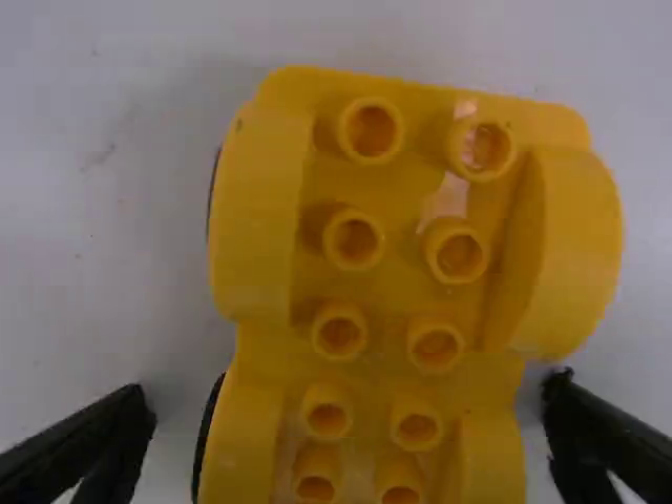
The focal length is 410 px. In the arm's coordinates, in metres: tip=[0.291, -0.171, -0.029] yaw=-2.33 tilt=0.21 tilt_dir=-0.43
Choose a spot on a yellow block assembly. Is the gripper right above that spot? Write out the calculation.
Yellow block assembly: at (414, 240)
Going straight down, the gripper lands at: (347, 404)
Error right in the image ≈ 0.011 m
Error up in the image ≈ 0.044 m
Image right, in the arm's axes = (cos(yaw), sin(yaw)) = (cos(-2.33), sin(-2.33)) = (-0.688, -0.725)
Image up, in the arm's axes = (-sin(yaw), cos(yaw)) = (0.725, -0.688)
Move = error right × image right + error up × image up = 0.011 × (-0.688, -0.725) + 0.044 × (0.725, -0.688) = (0.024, -0.038) m
New position = tip + move = (0.291, -0.171) + (0.024, -0.038) = (0.315, -0.209) m
Length of the move = √(0.024² + (-0.038)²) = 0.045 m
Lined up (within 0.02 m)? 0.045 ≥ 0.02, so no
